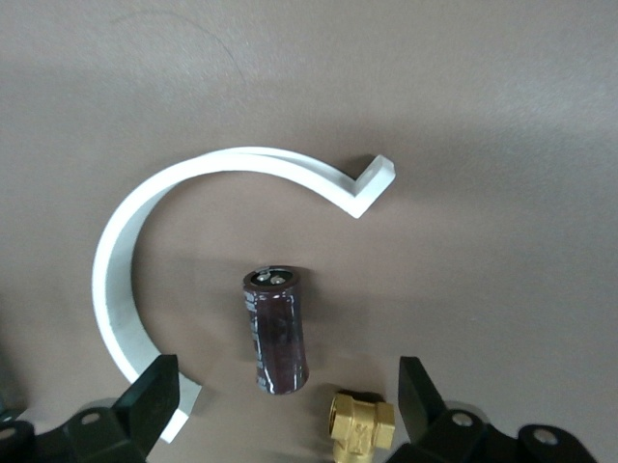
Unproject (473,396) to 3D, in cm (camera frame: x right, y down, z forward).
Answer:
(9.6, 9.6, 22.2)

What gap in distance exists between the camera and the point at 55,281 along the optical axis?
8.40 inches

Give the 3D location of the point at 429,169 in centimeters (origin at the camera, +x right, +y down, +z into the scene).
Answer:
(5.7, -3.2, 18.1)

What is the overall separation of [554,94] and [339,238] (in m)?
0.119

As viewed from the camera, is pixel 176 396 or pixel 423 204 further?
pixel 423 204

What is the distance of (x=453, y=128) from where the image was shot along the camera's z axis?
174mm

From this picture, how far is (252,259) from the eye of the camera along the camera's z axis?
20.2 centimetres

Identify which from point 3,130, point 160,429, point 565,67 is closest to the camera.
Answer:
point 160,429

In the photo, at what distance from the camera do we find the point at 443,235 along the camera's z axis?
0.191 m

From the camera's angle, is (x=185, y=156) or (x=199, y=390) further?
(x=199, y=390)

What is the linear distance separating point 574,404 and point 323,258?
0.572 ft

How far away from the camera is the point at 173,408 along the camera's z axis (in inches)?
5.74

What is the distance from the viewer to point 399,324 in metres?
0.209

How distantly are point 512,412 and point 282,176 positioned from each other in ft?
0.651

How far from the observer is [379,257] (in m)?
0.197

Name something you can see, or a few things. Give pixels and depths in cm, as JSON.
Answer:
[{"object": "electrolytic capacitor", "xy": [277, 332], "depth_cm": 18.4}]

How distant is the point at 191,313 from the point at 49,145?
0.114 m

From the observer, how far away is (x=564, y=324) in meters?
0.203
